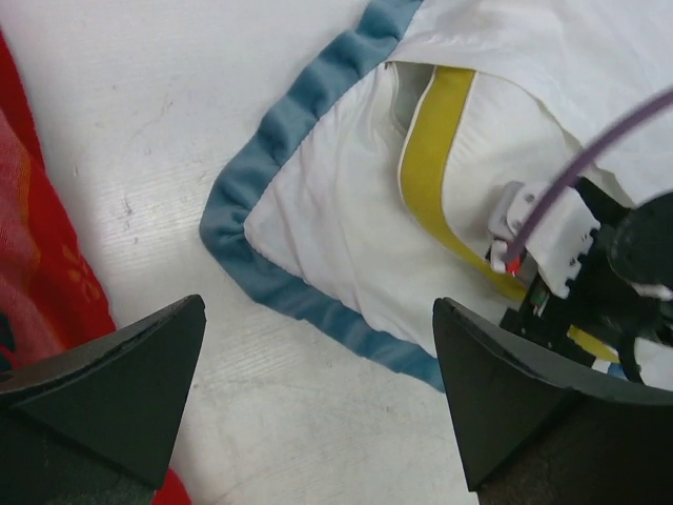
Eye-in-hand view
Q1. Looking at this photo, would you say the point at (x=350, y=28) is nearer to the camera than the point at (x=435, y=168)?
A1. no

Q2. the point at (x=527, y=166) further from lens than the point at (x=162, y=436)
A2. yes

Q3. Camera distance of the point at (x=323, y=312) (mm)? Digits only.
A3. 351

Q4. Between the point at (x=257, y=85) and the point at (x=437, y=443), which is nearer the lens?
A4. point at (x=257, y=85)

Q5. Based on this photo, what's the distance between the point at (x=350, y=28) and the point at (x=527, y=166) (mm)? Digits only.
A5. 190

Q6. Please compute the straight-line distance between the point at (x=162, y=436) and the point at (x=435, y=168). Answer in mm. Digits only.
A6. 248

